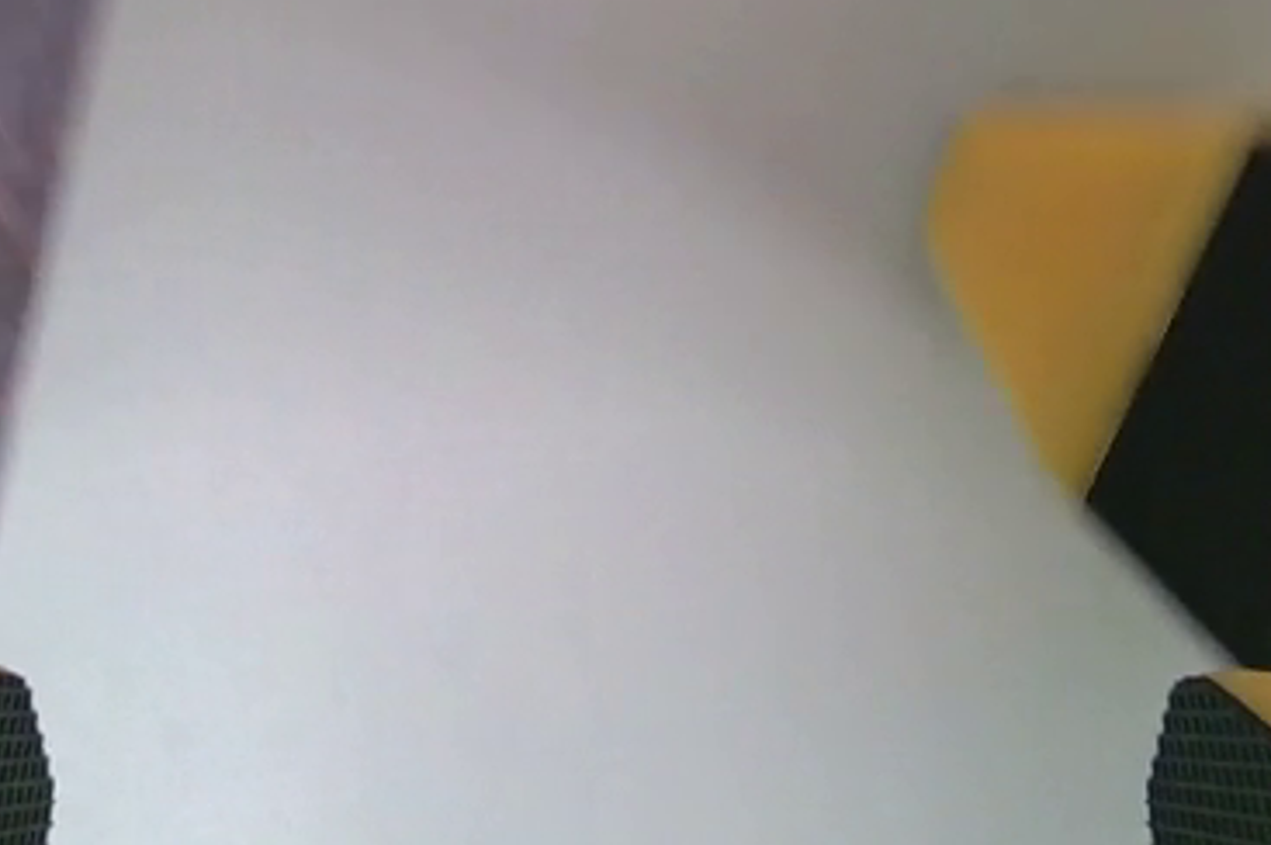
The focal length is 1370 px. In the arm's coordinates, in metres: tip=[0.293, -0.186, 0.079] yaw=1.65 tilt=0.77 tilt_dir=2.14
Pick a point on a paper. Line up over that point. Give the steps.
Paper: at (562, 621)
Where the gripper would land: (174, 490)
Gap right in the picture ≈ 0.053 m
Gap up in the picture ≈ -0.029 m
Picture right, in the arm's axes = (cos(yaw), sin(yaw)) = (cos(1.65), sin(1.65)) = (-0.079, 0.997)
Picture up, in the arm's axes = (-sin(yaw), cos(yaw)) = (-0.997, -0.079)
Move = gap right × picture right + gap up × picture up = 0.053 × (-0.079, 0.997) + (-0.029) × (-0.997, -0.079) = (0.025, 0.055) m
Goal = tip + move = (0.293, -0.186) + (0.025, 0.055) = (0.318, -0.131) m
Distance to move = √(0.025² + 0.055²) = 0.060 m
Lined up to begin with (within 0.02 m)? 0.060 ≥ 0.02, so no
